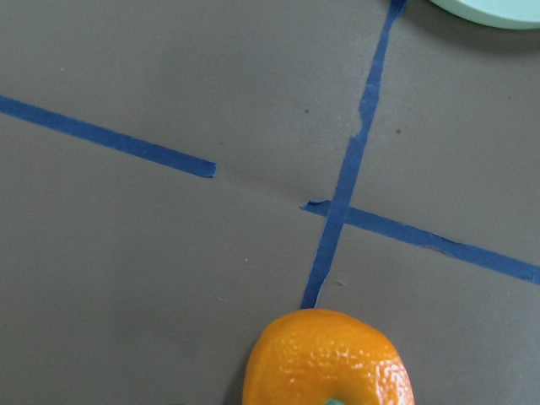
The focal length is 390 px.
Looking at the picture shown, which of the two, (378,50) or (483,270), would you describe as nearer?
(483,270)

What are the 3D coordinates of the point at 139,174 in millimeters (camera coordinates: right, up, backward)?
(-73, 15, -217)

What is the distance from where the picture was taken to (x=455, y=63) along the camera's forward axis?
0.239m

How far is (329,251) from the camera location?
0.213m

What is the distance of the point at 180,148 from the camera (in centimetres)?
22.1

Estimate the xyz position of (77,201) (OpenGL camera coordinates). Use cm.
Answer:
(-10.6, 0.0, -21.3)

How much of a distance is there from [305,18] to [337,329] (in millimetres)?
184

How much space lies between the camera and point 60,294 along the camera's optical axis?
20.3 cm

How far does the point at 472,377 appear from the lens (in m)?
0.203

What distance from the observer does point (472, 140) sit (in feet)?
0.752

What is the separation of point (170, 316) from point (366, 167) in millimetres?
135

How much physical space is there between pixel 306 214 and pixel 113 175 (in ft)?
0.358

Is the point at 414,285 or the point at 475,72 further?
the point at 475,72

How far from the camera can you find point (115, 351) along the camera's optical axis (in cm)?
19.9

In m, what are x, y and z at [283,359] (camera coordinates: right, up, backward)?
(0.005, -0.062, -0.154)

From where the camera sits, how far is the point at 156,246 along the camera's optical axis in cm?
21.0

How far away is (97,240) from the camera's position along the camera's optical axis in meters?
0.209

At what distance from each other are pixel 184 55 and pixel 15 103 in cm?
10.0

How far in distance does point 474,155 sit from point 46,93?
250 mm

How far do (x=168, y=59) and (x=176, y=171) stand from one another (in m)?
0.069
